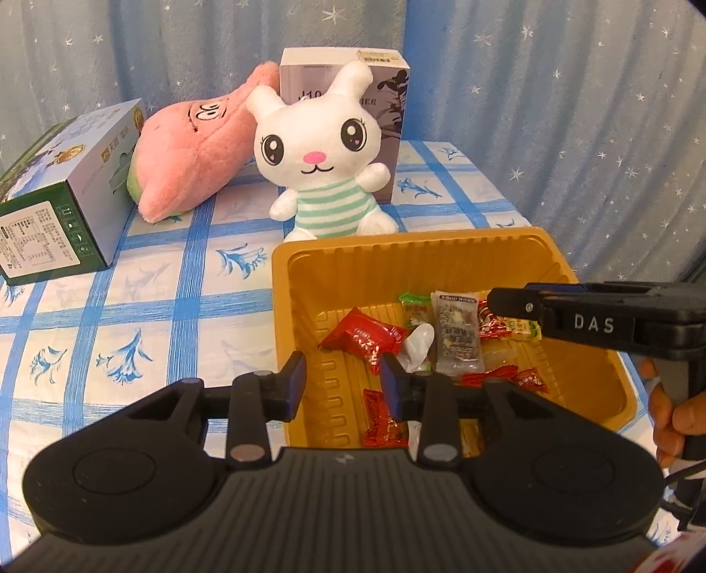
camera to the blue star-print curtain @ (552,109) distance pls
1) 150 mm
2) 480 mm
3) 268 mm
2
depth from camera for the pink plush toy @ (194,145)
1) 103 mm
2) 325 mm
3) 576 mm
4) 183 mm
2
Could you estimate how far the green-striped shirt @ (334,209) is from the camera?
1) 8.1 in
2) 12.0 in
2
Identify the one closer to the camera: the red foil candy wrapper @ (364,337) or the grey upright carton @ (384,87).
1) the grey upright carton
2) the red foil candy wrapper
2
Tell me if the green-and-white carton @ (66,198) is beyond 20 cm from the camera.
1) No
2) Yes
2
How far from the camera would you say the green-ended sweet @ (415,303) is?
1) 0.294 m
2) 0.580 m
1
